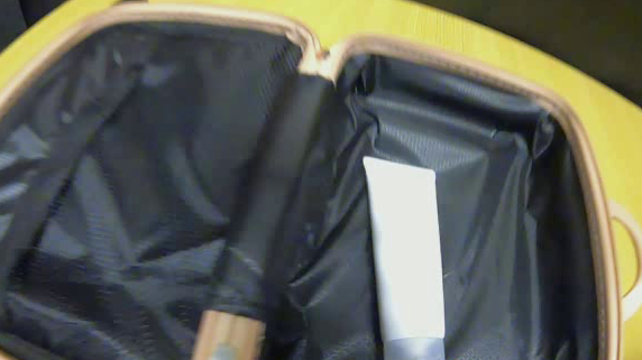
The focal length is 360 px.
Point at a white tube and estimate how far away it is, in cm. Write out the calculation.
Position in the image: (401, 184)
Opposite edges: (375, 268), (440, 261)
Apparent size = √((440 - 375)² + (268 - 261)²) = 65 px
Real size ≈ 4.3 cm
Depth = focal length · real size / apparent size = 360 · 4.3 / 65 = 23.8 cm
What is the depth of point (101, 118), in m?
0.169
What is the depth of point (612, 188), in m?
0.366
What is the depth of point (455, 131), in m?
0.298
